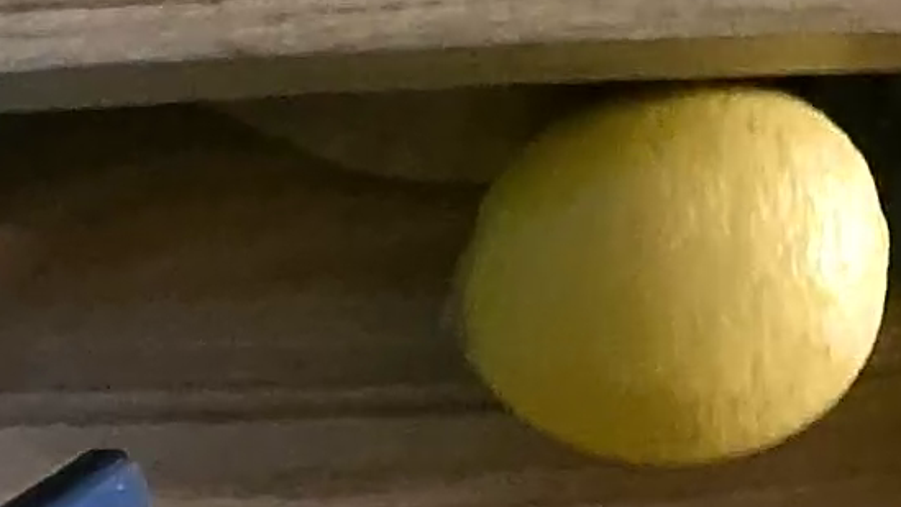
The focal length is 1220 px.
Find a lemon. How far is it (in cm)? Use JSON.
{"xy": [673, 278], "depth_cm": 15.5}
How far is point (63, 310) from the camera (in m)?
0.20
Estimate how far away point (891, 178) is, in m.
0.19
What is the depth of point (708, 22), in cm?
15.0
